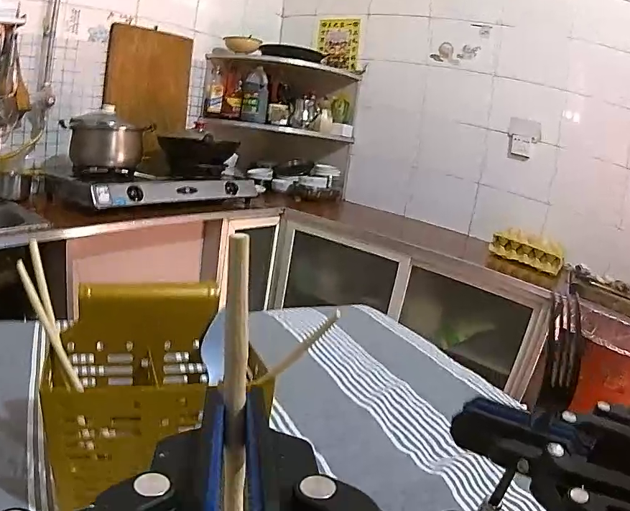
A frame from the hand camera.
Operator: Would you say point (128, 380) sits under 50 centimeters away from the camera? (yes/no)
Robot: yes
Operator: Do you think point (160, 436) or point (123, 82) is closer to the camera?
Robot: point (160, 436)
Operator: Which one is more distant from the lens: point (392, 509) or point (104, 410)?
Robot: point (392, 509)
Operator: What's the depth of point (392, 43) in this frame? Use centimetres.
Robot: 196.6 centimeters
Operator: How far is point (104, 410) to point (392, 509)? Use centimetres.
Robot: 25.4 centimeters
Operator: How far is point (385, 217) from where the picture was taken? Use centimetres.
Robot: 192.2 centimeters
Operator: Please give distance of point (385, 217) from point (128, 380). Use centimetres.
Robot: 170.1 centimeters
